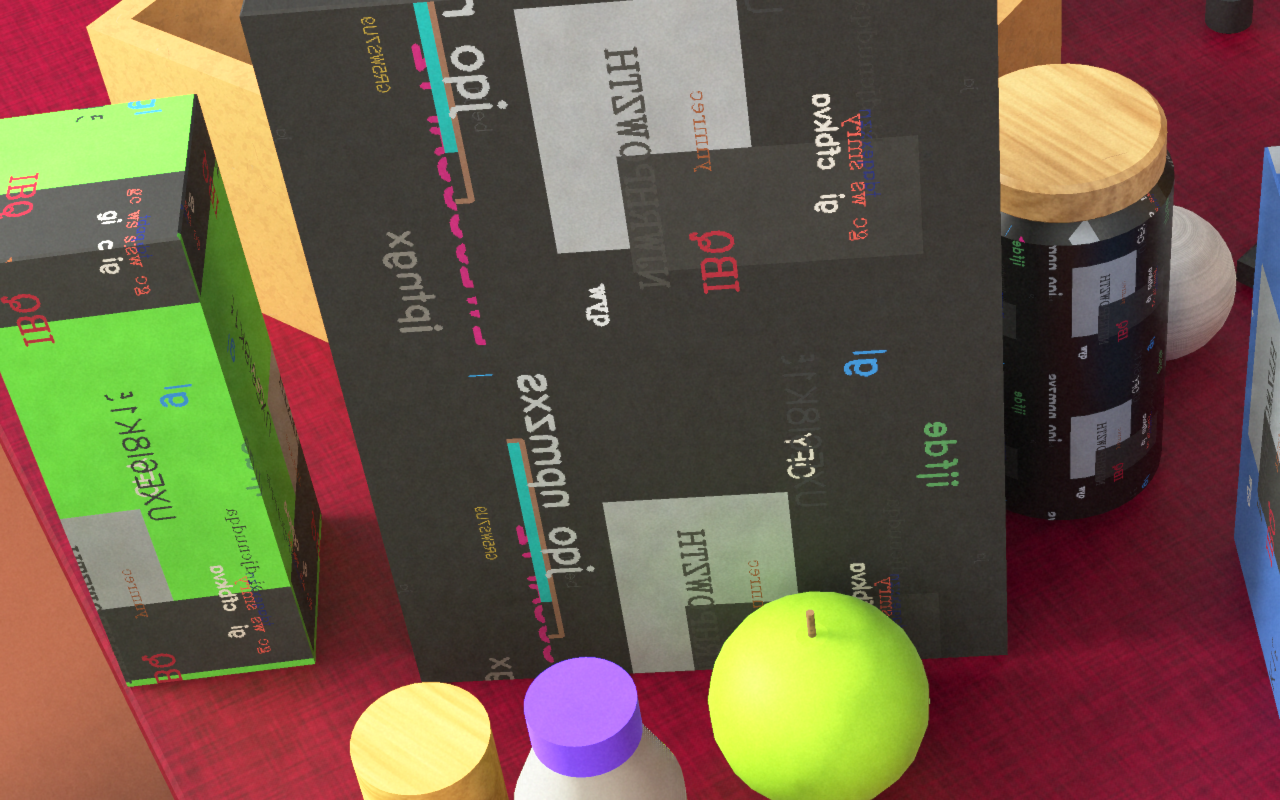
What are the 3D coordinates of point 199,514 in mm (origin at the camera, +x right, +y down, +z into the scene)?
(-140, 37, 780)

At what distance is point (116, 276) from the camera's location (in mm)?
711

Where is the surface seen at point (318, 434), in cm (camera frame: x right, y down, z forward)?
(-12.0, 1.3, 91.6)

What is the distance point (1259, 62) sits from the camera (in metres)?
1.013

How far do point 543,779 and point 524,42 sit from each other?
19.4 centimetres

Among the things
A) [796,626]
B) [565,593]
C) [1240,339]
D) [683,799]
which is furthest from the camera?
[1240,339]

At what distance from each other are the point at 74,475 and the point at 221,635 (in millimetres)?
86

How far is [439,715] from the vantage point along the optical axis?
0.732 meters

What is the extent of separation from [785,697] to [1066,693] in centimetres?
11.3

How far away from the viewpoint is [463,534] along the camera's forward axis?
2.524 feet

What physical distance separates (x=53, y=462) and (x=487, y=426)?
5.48 inches

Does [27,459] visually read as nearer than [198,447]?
No

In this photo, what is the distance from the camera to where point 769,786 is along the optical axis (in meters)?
0.739

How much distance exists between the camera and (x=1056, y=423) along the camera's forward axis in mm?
803

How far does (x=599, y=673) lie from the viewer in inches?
25.52

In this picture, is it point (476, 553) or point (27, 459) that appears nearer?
point (476, 553)

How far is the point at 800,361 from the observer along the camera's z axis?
0.713 metres
